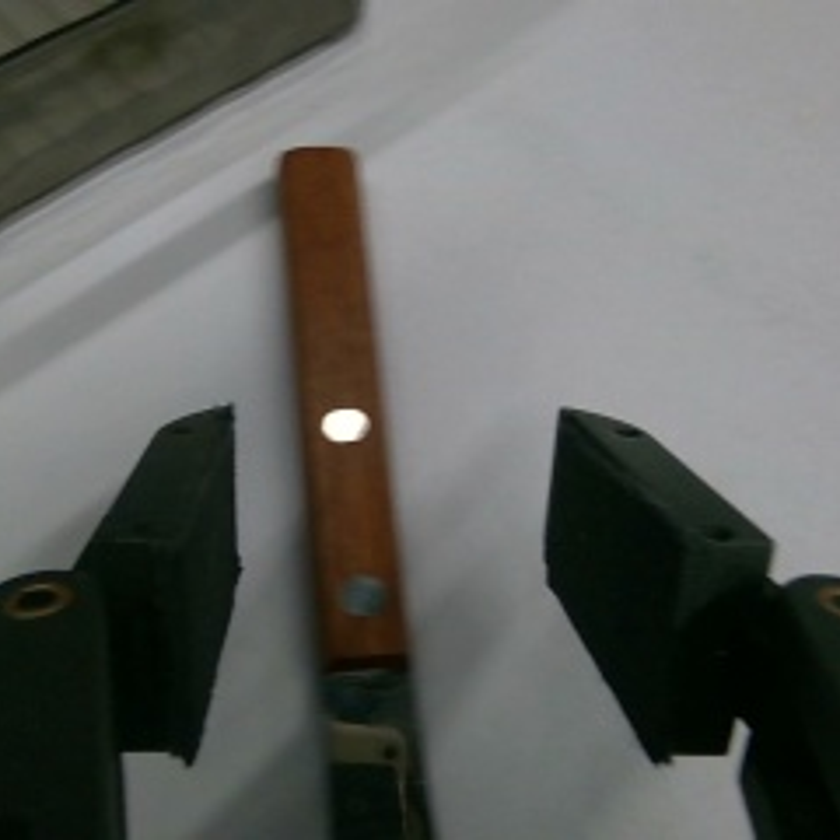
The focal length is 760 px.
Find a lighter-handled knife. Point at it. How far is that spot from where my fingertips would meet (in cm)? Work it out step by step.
Where the fingertips would meet: pixel (393, 470), depth ≈ 11.4 cm
Lighter-handled knife: pixel (376, 775), depth ≈ 10.5 cm
Forward = object depth - fingertip depth = 10.5 - 11.4 = -0.9 cm
Right of the fingertips ≈ -0.3 cm
Down from the fingertips ≈ 4.2 cm
Total distance = √(forward² + right² + down²) = √((-0.9)² + (-0.3)² + 4.2²) = 4.3 cm
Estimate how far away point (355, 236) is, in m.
0.140
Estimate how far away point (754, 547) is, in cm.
6.8
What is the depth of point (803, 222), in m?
0.157
